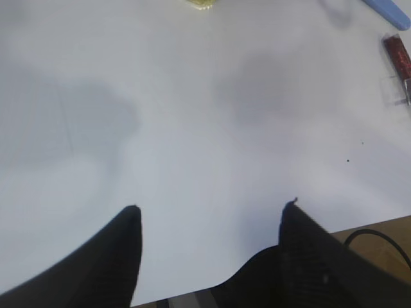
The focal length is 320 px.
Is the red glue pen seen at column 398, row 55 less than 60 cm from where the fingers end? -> Yes
